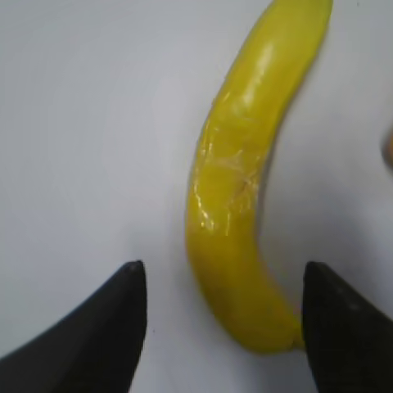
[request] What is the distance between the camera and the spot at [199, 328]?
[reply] The depth of the spot at [199, 328] is 20.9 centimetres.
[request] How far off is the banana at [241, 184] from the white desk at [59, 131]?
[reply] The segment joining the white desk at [59, 131] and the banana at [241, 184] has a length of 9.7 centimetres.
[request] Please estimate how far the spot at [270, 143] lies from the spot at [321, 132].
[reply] Between the spot at [270, 143] and the spot at [321, 132], the distance is 3.5 centimetres.
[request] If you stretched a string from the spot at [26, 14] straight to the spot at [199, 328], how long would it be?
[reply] Measured point to point, the spot at [26, 14] and the spot at [199, 328] are 17.9 centimetres apart.
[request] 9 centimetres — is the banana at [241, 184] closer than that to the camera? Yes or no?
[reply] No
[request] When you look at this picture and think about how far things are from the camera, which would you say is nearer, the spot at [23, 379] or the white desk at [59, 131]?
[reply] Of the spot at [23, 379] and the white desk at [59, 131], the shallower in depth is the spot at [23, 379].
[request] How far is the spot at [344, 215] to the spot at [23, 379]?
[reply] The 3D distance between the spot at [344, 215] and the spot at [23, 379] comes to 17.1 centimetres.
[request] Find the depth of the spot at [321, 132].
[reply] The spot at [321, 132] has a depth from the camera of 20.0 centimetres.
